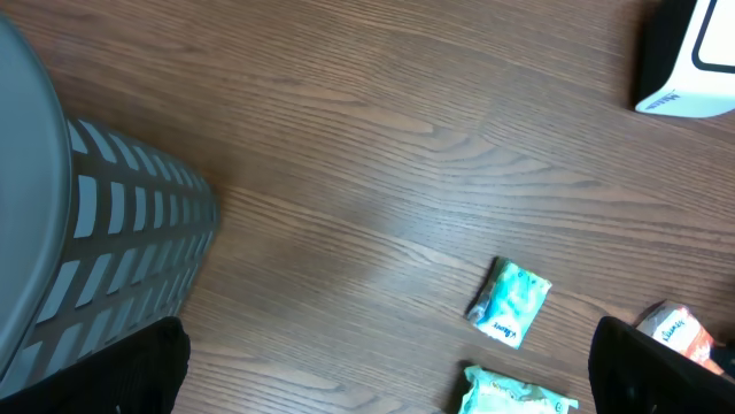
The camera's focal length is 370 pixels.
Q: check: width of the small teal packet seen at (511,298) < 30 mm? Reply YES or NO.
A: NO.
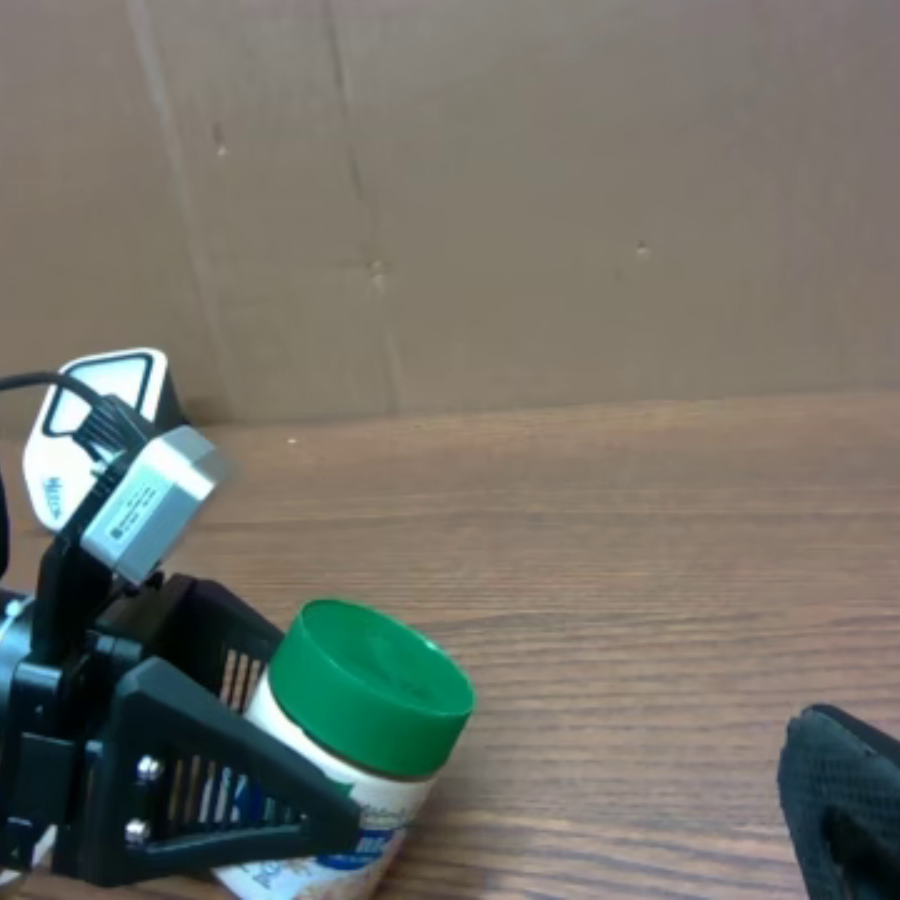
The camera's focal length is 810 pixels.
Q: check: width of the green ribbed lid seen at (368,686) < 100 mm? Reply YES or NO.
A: YES.
